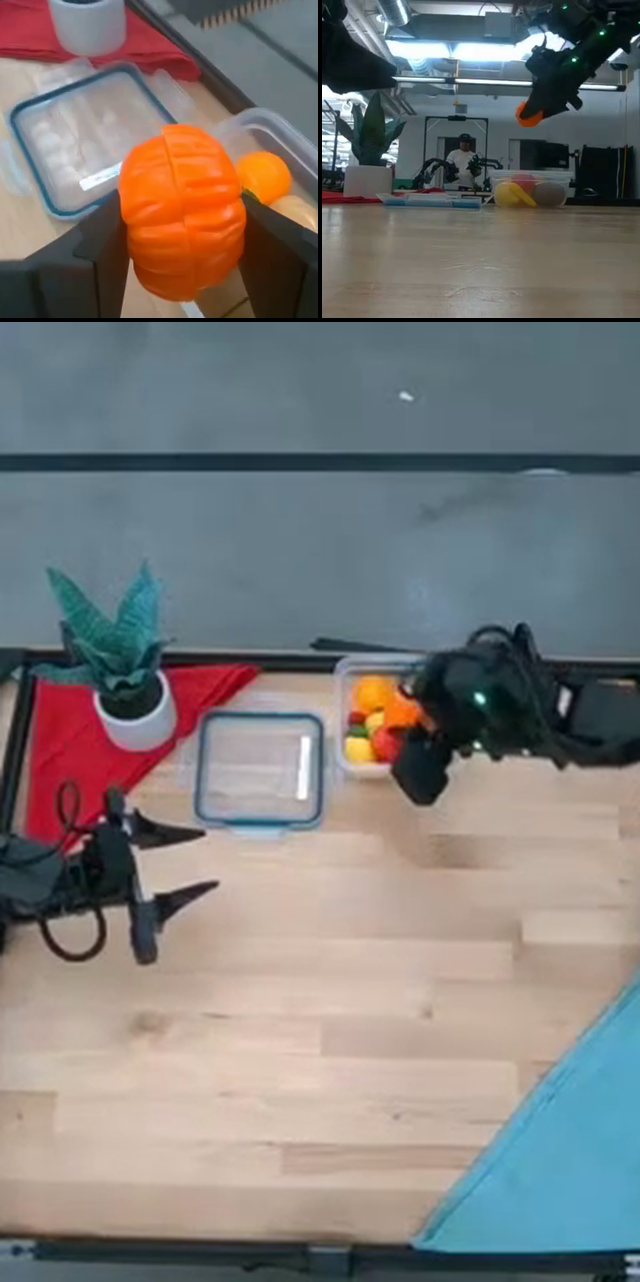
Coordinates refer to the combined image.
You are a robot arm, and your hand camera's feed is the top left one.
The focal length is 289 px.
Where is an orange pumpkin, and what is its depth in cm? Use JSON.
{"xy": [183, 210], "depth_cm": 7.9}
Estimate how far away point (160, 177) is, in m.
0.082
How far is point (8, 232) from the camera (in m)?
0.270
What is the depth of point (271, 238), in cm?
7.5
